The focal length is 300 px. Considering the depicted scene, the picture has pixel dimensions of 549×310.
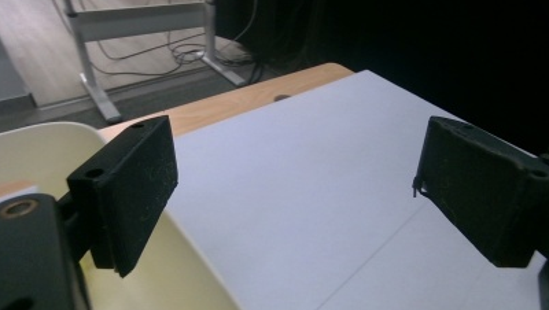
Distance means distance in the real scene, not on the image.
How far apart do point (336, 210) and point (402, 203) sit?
98 millimetres

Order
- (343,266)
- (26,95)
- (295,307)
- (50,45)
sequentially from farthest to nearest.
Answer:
(50,45)
(26,95)
(343,266)
(295,307)

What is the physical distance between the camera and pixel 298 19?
172.6 cm

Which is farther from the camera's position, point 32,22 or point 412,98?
point 32,22

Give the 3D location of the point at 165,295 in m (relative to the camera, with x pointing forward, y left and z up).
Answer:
(0.239, 0.088, -0.114)

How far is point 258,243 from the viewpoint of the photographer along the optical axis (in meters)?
0.322

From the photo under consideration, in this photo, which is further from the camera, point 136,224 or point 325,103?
point 325,103

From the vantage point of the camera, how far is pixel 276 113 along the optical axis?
519mm

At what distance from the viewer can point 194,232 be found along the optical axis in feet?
1.056

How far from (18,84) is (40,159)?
1647mm

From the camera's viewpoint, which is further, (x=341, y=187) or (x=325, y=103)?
(x=325, y=103)

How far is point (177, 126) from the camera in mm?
493

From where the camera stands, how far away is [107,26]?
158.1 cm

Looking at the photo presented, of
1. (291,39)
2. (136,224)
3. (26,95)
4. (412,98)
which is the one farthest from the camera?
(291,39)

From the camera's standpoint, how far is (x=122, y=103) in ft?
5.413

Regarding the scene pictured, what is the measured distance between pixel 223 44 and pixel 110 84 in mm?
962

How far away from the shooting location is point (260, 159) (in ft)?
1.395

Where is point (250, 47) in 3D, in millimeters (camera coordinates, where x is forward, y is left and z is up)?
(2089, 167, 753)

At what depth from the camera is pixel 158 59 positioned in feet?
6.869

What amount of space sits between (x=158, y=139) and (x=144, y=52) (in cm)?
236.1

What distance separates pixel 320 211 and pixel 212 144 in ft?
0.602

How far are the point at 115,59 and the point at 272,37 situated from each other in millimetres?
1059

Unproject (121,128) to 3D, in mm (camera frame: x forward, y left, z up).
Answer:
(475, 243, 42)
